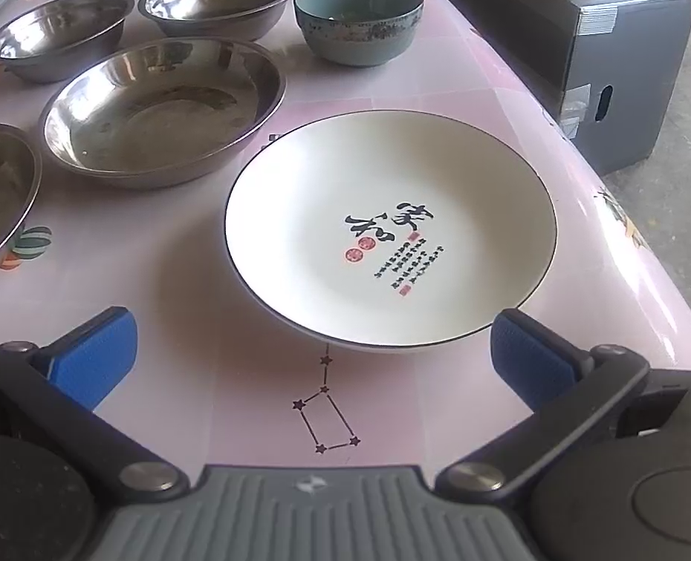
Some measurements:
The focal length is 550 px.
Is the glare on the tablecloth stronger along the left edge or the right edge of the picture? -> The right edge
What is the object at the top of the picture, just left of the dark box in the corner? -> It is a greenish-grey bowl with a dark speckled band near its rim.
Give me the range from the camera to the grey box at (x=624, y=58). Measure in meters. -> I'd estimate 0.850 metres.
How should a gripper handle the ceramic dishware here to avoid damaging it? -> Grip it gently by the rim, keep it level and set it down softly, since ceramic can chip or break.
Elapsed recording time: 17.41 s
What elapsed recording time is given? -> 17.41 s
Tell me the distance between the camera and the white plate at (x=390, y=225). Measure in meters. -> Roughly 0.335 metres from the viewpoint.
